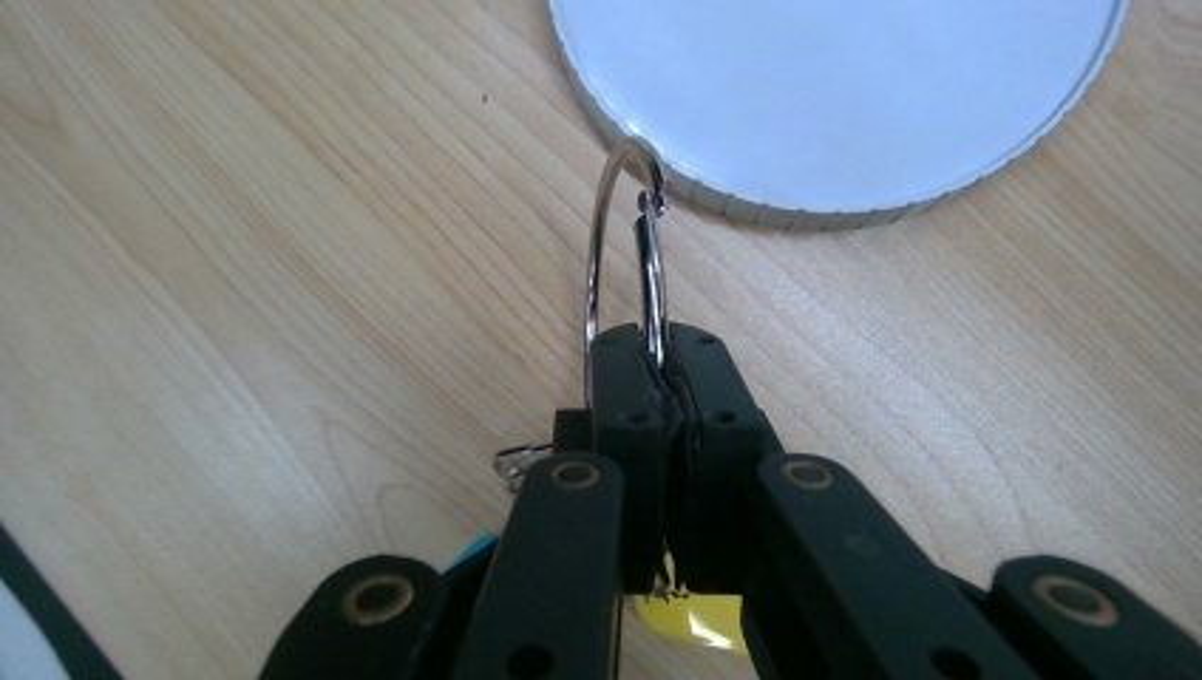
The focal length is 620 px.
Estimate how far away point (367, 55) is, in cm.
20.4
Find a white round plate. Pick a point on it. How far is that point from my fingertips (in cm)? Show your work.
Where the fingertips would meet: at (648, 375), depth ≈ 11.2 cm
White round plate: at (823, 111), depth ≈ 17.6 cm
Forward = object depth − fingertip depth = 17.6 − 11.2 = 6.4 cm
Right of the fingertips ≈ 5.5 cm
Down from the fingertips ≈ -7.2 cm
Distance = √(forward² + right² + down²) = √(6.4² + 5.5² + (-7.2)²) = 11.1 cm
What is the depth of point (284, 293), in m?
0.198
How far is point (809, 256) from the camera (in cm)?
18.6
